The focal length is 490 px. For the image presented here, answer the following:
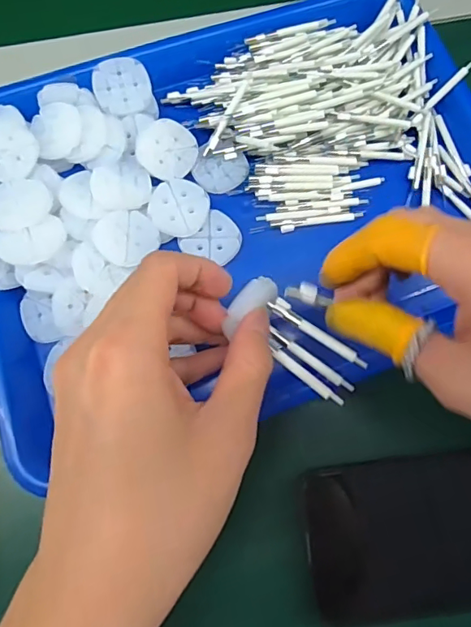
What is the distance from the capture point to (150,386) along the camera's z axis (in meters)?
0.185

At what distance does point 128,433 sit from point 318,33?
0.919 feet

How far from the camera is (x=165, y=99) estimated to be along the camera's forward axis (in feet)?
1.042

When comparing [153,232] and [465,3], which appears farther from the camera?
[465,3]

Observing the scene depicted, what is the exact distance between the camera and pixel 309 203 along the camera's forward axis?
1.007 ft

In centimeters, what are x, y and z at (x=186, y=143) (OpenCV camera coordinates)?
(-3.1, -10.7, 29.8)

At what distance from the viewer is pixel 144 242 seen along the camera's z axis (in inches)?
11.22

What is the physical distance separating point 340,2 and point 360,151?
0.113 metres

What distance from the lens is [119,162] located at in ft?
0.972

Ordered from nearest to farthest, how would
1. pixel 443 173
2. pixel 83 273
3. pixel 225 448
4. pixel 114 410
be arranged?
pixel 114 410 → pixel 225 448 → pixel 83 273 → pixel 443 173

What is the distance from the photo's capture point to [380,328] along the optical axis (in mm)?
214

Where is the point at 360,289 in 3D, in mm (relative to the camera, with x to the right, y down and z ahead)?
(60, -12, 233)

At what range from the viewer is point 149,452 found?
0.601ft

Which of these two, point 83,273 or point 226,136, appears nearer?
point 83,273

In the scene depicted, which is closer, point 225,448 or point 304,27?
point 225,448

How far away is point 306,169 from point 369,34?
0.344 feet

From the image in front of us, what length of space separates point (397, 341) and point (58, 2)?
2.595 feet

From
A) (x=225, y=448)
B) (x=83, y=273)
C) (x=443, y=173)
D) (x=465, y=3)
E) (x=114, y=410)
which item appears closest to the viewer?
(x=114, y=410)

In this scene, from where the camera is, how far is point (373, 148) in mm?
306

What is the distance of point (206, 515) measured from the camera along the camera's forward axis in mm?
196

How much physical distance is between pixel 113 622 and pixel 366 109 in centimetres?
29.7

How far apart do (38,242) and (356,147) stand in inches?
7.91

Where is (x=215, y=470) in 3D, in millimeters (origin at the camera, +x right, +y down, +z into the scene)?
(-7, 58, 199)
